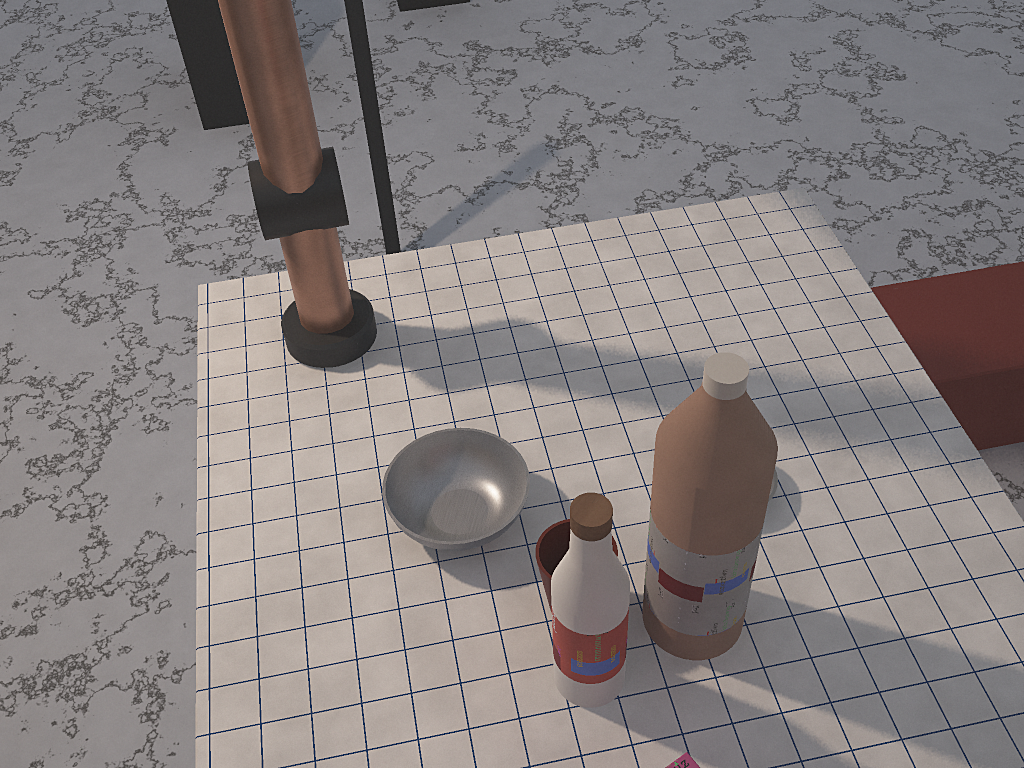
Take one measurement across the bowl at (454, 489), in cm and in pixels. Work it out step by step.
Physical size ≈ 13.7 cm
Edges: (382, 489), (528, 489)
Apparent size = 528 − 382 = 146 px
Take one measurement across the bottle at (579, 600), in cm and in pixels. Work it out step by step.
Physical size ≈ 5.7 cm
Edges: (551, 600), (628, 600)
Apparent size = 628 − 551 = 77 px
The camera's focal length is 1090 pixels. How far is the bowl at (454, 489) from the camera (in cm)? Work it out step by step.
Distance = focal length × physical size / apparent size = 1090 × 13.7 / 146 = 102.3 cm
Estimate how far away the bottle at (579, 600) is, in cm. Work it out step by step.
Distance = focal length × physical size / apparent size = 1090 × 5.7 / 77 = 80.7 cm
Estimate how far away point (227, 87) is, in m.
3.07
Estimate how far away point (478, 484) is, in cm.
106.4
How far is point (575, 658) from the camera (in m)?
0.85
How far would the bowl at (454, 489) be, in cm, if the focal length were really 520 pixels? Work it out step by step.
Distance = focal length × physical size / apparent size = 520 × 13.7 / 146 = 48.8 cm
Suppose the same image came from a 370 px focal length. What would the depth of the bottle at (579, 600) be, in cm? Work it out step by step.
Distance = focal length × physical size / apparent size = 370 × 5.7 / 77 = 27.4 cm
